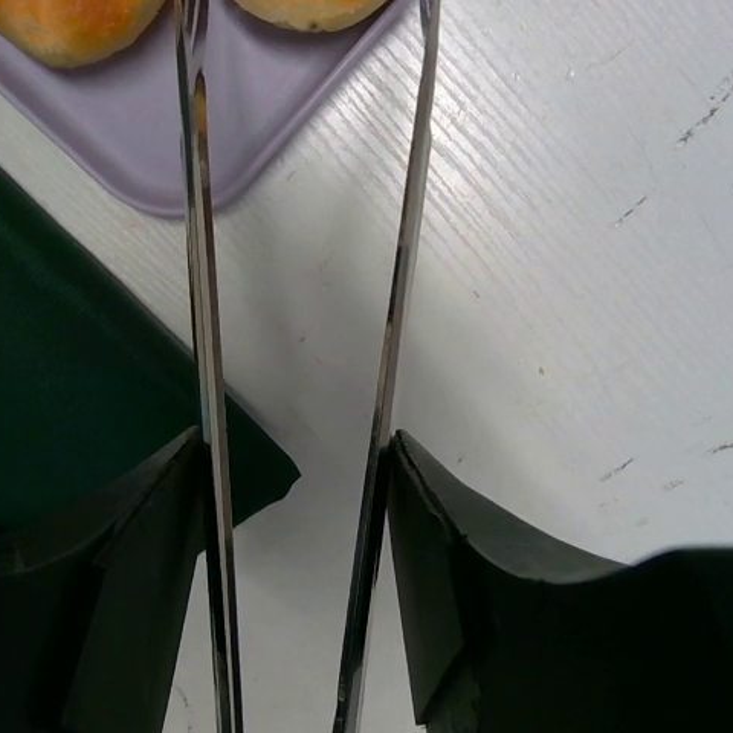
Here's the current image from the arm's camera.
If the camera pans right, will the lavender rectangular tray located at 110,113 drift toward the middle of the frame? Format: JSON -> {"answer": "no"}
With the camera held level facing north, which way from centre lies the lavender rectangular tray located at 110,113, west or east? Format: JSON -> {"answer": "west"}
